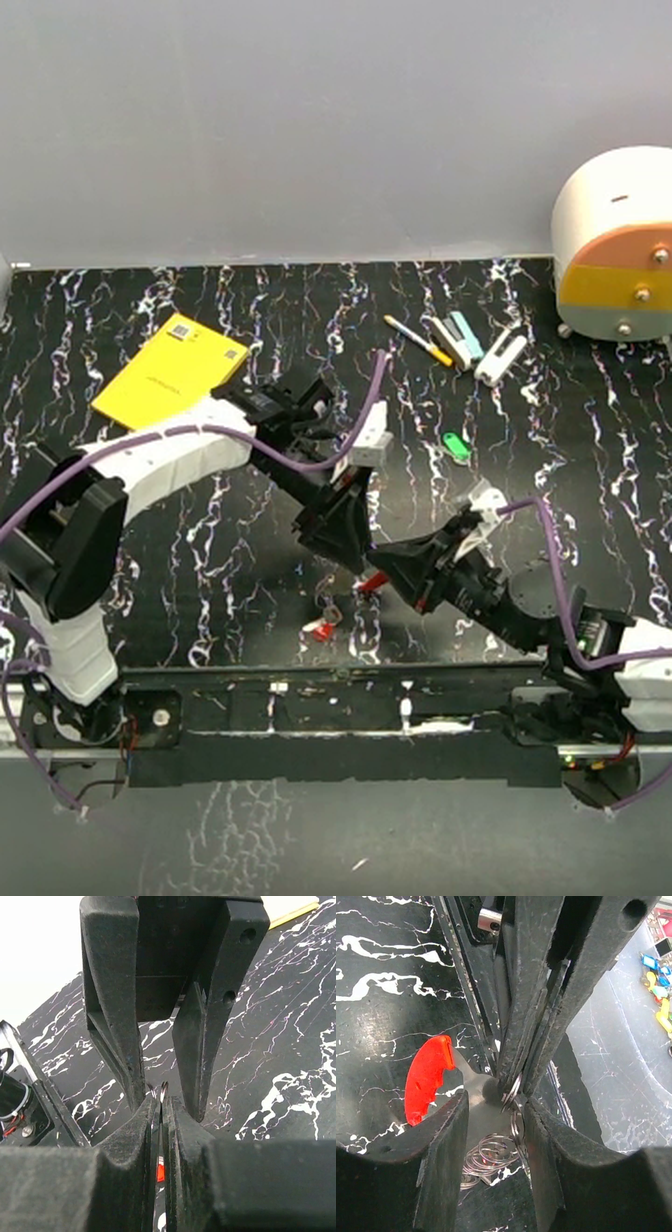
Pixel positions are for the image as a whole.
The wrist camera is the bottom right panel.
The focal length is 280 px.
The surface at (446, 1000) has a depth from the camera of 29.0 centimetres.
The segment joining the surface at (489, 1073) and the surface at (400, 1117) has a length of 10.3 centimetres.
The depth of the surface at (625, 1051) exceeds that of the surface at (489, 1073) by 15.9 centimetres.
Of the surface at (445, 1085) and the surface at (339, 1092), the more remote from the camera is the surface at (445, 1085).
